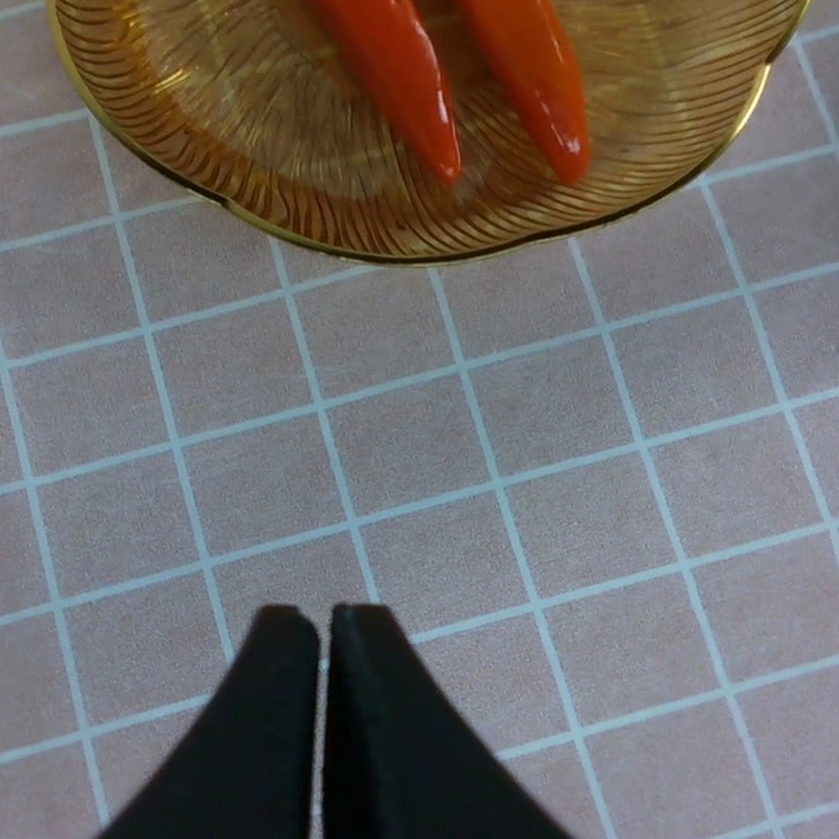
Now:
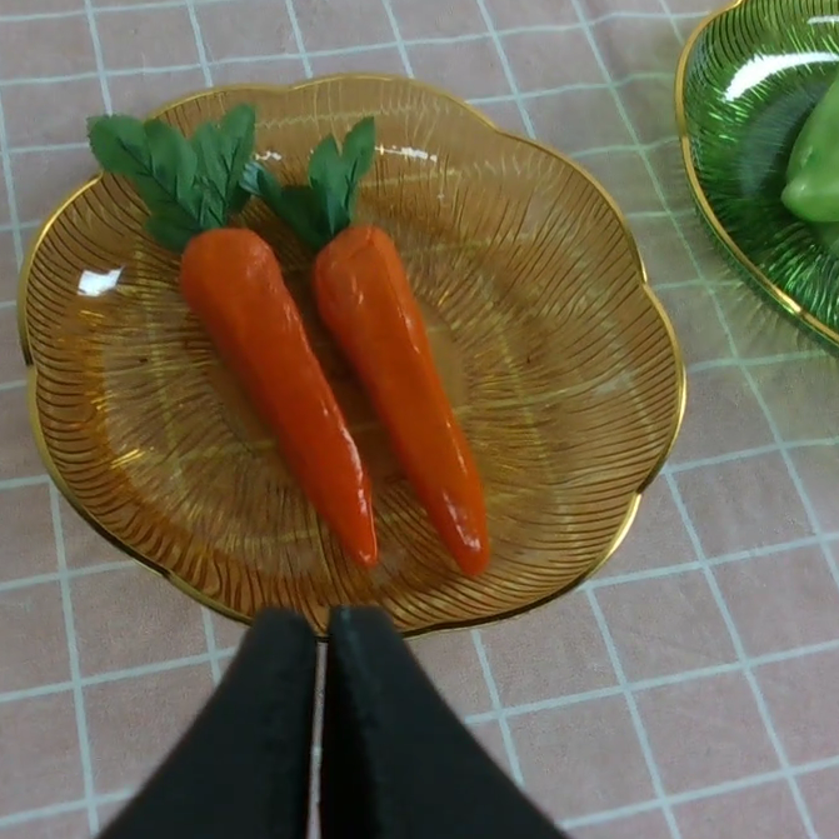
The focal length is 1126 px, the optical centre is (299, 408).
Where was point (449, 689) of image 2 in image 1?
[546, 307]
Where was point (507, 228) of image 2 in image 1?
out of view
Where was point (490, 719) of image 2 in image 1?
[593, 335]
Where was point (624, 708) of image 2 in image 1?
[743, 311]
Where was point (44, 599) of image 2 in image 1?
[100, 244]
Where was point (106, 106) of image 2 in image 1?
out of view
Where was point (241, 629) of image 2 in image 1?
[316, 260]
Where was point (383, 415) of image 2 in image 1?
[461, 0]
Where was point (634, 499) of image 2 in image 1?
[759, 74]
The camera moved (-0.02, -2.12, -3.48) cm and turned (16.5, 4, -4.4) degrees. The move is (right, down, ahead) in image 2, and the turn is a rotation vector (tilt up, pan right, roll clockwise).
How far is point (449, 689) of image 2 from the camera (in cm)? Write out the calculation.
Match in image 1: (546, 307)
Lens distortion: small
With the camera's turn undone = (546, 307) rotated by (-16.5, -4, 4.4) degrees = (462, 650)
Parallax in y = 650 - 689 = -39 px
Pixels from centre = 650 - 408 = 242 px
Depth = (focal length · move down - pixels from centre · move ahead) / parallax = (1126 · (-2.12) - 242 · (-3.48)) / (-39) = (-2387.12 - (-842.16)) / (-39) = -1544.96 / (-39) = 39.6 cm
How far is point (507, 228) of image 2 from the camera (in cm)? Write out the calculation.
Match in image 1: out of view, so can't triangulate
Depth by eye ≈ 47.9 cm
